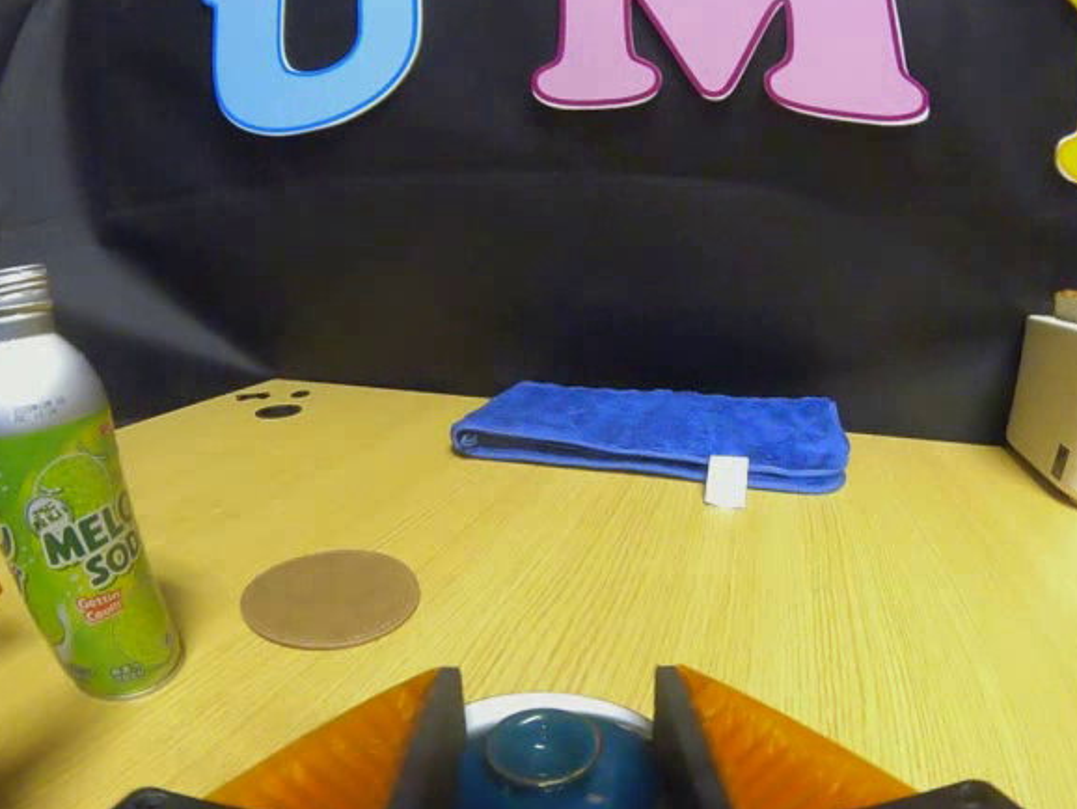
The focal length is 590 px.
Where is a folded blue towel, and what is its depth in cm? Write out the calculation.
Location: (651, 433)
Endpoints: (451, 436), (847, 457)
Size in pixels = sqrt((847 - 451)**2 + (457 - 436)**2) = 397 px
Physical size ~ 38.0 cm
Distance = focal length * physical size / size in pixels = 590 * 38.0 / 397 = 56.5 cm
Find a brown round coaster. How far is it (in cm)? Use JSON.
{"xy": [330, 597], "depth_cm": 30.5}
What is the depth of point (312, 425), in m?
0.652
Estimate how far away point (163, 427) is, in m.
0.646
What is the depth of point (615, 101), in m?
0.505
